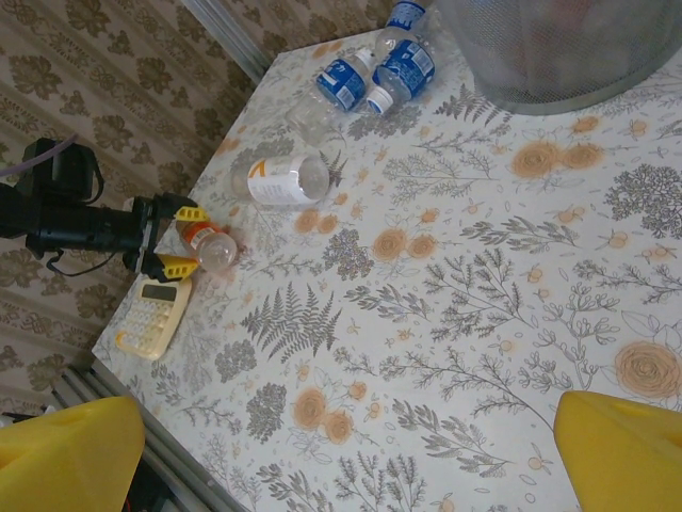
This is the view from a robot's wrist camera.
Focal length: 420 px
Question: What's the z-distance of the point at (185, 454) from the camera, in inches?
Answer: 19.3

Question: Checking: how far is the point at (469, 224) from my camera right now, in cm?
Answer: 42.4

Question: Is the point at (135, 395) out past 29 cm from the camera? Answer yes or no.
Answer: yes

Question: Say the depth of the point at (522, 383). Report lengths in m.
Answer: 0.326

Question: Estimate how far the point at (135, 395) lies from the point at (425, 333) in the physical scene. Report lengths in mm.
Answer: 447

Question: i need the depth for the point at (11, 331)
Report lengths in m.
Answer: 0.680

